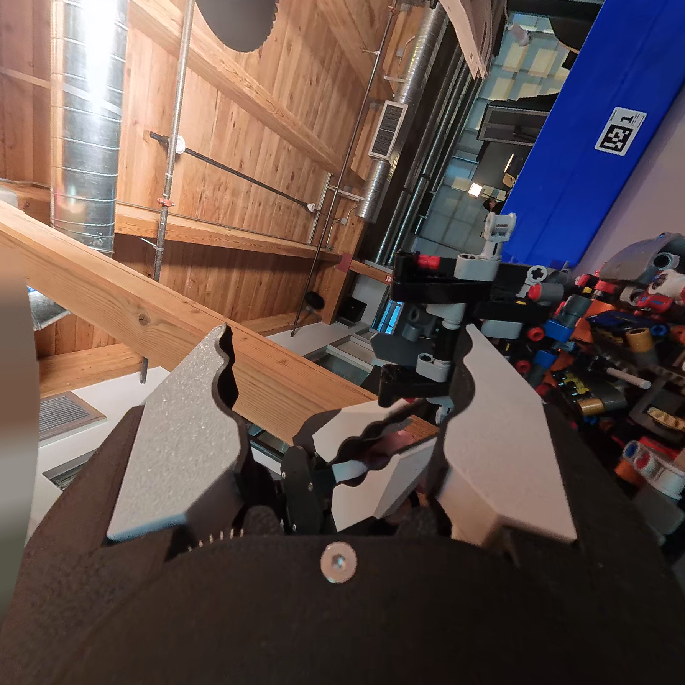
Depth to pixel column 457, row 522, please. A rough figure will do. about 7 cm
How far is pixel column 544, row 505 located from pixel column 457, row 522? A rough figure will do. about 2 cm
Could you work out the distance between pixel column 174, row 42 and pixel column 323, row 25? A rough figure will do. about 223 cm
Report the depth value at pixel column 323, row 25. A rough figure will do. about 347 cm
